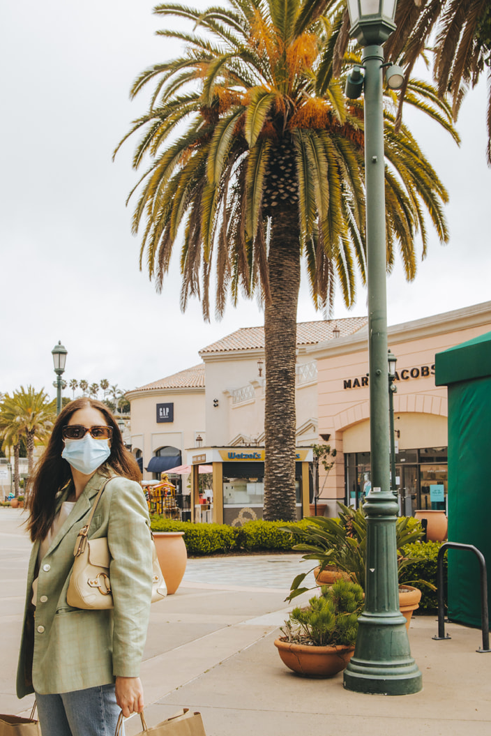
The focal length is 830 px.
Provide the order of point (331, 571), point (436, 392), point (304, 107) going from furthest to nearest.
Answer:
1. point (436, 392)
2. point (304, 107)
3. point (331, 571)

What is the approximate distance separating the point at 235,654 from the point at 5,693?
2.18 m

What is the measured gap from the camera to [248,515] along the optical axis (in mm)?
24136

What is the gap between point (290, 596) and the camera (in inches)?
296

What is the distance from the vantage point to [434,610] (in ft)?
32.0

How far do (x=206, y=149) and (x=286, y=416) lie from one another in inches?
245

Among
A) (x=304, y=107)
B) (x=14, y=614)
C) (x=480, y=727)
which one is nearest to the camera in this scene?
(x=480, y=727)

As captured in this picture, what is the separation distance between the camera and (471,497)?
29.0ft

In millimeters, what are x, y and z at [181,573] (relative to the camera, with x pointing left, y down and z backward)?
(929, 2999, -11926)

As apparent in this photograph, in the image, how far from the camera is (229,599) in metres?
11.4

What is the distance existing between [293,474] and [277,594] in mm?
7451

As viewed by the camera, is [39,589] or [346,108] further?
[346,108]

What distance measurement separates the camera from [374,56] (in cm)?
693

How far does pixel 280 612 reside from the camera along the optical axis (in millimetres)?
10121

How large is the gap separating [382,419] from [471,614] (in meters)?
3.43

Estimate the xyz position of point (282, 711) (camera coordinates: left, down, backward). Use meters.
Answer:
(-0.25, 2.31, -5.46)

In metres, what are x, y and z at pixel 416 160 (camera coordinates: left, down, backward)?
(-3.67, -4.42, -18.41)

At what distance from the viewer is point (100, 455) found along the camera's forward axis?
9.58 feet

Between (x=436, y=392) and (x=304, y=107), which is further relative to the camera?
(x=436, y=392)

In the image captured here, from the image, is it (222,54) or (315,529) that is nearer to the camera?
(315,529)

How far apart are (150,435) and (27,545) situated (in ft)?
110

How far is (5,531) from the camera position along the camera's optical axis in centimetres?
3243

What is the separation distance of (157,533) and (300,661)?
16.8ft
